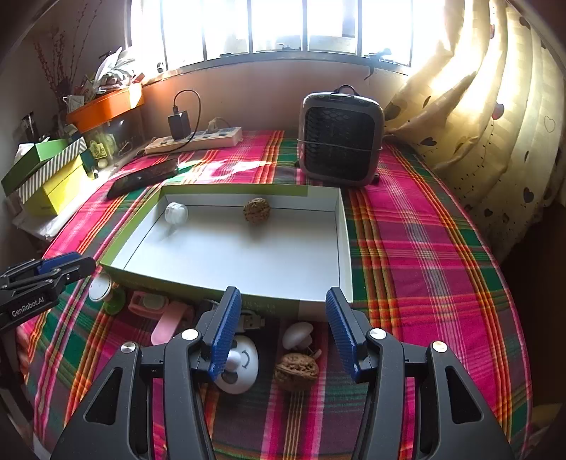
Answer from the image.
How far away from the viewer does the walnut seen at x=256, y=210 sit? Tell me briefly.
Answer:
0.23 metres from the camera.
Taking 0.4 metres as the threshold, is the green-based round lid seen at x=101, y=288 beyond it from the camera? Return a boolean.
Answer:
False
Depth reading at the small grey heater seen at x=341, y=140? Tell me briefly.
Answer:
Estimated at 0.26 metres.
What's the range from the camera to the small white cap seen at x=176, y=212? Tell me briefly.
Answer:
0.24 metres from the camera.
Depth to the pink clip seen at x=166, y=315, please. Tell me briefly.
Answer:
0.15 metres or so.
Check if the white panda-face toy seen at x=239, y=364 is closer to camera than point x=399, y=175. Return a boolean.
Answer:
True
